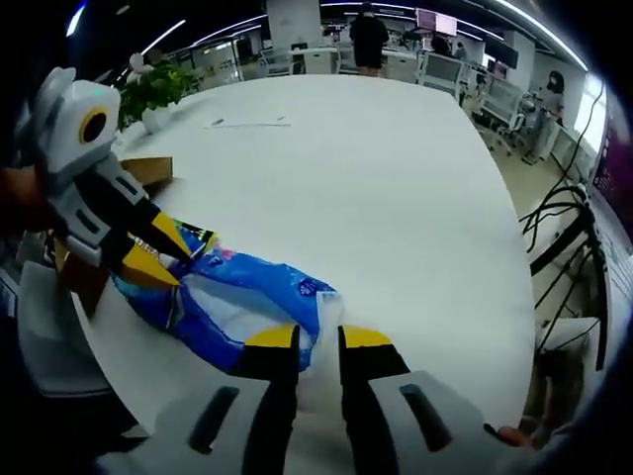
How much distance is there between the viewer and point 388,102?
1.552 ft

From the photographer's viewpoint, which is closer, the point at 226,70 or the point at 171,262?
the point at 171,262

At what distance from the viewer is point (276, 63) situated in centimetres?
243.6

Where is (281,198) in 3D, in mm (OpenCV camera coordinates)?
(-46, -47, 265)

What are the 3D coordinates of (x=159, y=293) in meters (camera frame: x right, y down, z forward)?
(-0.159, 0.060, 0.160)

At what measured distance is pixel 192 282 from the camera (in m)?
0.142

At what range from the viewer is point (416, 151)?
0.312 meters

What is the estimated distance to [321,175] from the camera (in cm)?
28.5

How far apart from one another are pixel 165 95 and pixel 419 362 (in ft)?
3.369

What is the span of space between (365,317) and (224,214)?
214 mm

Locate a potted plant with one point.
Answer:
[152,87]

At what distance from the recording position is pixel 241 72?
13.199 ft

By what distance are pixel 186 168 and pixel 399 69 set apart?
2867 millimetres

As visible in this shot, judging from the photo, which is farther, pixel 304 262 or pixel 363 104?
pixel 363 104

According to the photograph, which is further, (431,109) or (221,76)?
(221,76)

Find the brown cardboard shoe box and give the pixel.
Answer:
[148, 170]

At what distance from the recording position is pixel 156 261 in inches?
4.55

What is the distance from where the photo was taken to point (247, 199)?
0.271 metres

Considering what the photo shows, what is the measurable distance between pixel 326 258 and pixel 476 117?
3.622m
